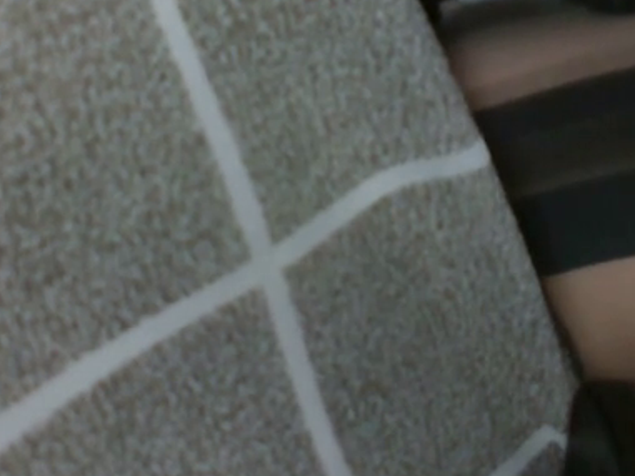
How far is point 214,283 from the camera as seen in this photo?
0.088 meters

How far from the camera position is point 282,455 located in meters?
0.095

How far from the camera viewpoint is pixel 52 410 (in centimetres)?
7.9

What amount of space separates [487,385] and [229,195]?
0.133 feet

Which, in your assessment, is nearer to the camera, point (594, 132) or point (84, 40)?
point (84, 40)

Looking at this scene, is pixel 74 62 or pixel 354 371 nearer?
pixel 74 62

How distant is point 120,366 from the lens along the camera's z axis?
8.3cm

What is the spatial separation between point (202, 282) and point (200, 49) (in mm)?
20

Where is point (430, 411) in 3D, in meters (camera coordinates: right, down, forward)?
(0.012, 0.018, 0.107)

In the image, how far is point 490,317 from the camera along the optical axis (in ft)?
0.369

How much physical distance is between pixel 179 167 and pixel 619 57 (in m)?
0.057

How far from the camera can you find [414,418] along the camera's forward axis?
106mm

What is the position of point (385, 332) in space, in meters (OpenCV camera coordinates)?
(0.007, 0.009, 0.102)

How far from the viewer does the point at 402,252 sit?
0.103 metres

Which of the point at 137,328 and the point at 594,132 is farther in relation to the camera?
the point at 594,132

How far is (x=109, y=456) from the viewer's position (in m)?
0.083

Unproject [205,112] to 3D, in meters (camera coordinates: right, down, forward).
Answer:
(-0.010, -0.011, 0.086)

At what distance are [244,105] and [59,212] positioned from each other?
20mm

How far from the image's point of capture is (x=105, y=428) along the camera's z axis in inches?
3.24

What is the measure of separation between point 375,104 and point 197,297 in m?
0.028
